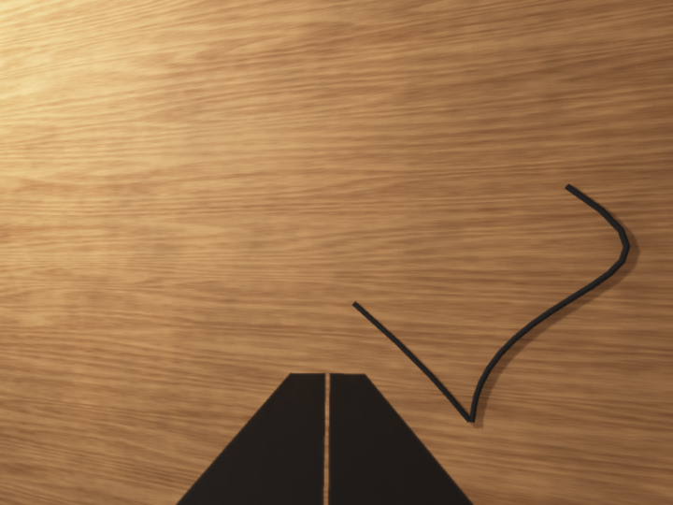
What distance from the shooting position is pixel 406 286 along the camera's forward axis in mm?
370

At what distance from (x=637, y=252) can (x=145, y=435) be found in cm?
42.9

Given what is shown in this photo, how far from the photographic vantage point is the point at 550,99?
1.140ft

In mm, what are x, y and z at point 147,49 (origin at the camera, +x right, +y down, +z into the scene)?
(-188, -202, 473)

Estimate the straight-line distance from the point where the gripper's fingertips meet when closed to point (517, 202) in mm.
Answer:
290

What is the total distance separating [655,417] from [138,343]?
1.368ft

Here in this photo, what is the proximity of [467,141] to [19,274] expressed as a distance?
1.543 feet

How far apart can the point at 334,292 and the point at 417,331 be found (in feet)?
0.24

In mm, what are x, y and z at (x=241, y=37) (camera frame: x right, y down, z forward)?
(-87, -198, 438)

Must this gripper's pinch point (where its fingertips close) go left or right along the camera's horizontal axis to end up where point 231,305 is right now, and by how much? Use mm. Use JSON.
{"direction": "left", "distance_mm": 90}

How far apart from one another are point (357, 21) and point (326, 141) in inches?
4.11

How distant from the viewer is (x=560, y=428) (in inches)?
12.90

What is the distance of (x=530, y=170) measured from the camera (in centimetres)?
34.8

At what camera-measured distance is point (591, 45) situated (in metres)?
0.34

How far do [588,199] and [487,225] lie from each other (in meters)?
0.07

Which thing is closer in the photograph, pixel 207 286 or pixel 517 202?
pixel 517 202

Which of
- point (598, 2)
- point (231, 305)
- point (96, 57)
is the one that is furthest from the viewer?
point (96, 57)

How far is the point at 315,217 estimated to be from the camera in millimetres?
399

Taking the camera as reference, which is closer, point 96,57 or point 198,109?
point 198,109

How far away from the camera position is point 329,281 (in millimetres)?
391

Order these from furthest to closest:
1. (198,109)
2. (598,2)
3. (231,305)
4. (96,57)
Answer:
(96,57) → (198,109) → (231,305) → (598,2)

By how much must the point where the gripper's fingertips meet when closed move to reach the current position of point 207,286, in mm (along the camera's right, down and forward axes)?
(-114, 0, 327)

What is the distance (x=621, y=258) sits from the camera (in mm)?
321

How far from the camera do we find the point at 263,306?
408 millimetres

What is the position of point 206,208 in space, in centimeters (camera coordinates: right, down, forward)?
(-11.9, -4.1, 43.5)
